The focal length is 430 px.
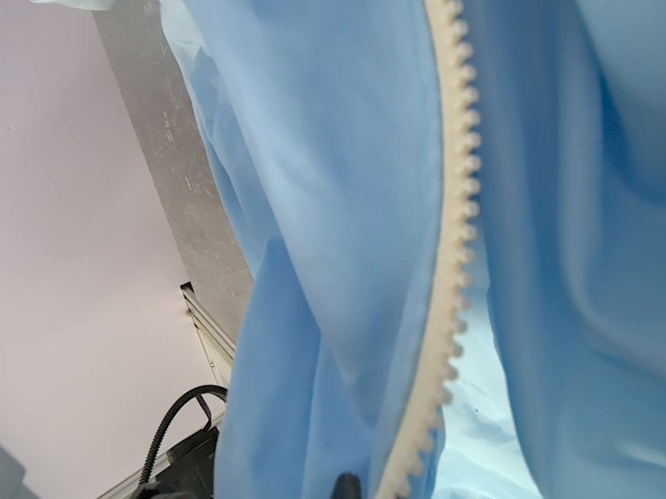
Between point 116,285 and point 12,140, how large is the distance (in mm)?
225

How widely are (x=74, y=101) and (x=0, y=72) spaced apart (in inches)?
2.94

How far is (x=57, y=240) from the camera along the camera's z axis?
0.624 meters

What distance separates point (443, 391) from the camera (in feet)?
0.259

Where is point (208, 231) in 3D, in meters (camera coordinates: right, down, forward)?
(-0.136, -0.019, 0.494)

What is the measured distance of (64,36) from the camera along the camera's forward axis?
556mm

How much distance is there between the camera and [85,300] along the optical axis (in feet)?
2.195

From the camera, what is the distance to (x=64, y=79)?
22.44 inches

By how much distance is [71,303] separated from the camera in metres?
0.660

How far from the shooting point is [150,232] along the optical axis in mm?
690

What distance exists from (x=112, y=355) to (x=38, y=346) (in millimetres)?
101

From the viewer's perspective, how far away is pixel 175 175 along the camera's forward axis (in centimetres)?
51.5

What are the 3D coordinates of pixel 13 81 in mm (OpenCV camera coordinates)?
(-378, -187, 547)

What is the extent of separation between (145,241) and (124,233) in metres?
0.031

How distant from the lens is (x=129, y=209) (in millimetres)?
661

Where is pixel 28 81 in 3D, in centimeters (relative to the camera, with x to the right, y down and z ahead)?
(-36.5, -19.0, 55.4)
